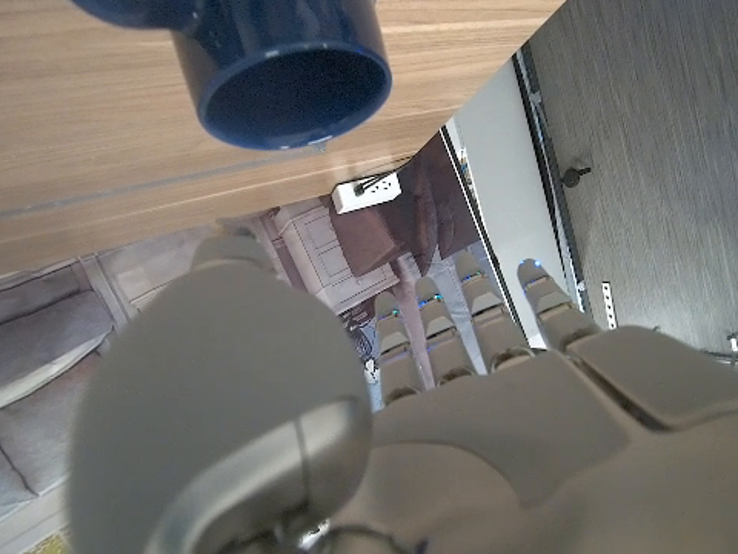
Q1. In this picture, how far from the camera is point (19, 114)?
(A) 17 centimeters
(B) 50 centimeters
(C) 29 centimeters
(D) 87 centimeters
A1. C

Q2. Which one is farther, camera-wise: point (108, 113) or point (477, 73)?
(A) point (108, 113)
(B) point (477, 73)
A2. B

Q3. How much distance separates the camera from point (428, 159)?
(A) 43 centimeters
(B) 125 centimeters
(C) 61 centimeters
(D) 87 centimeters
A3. D

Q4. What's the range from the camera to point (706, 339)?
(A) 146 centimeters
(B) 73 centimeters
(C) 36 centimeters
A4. A

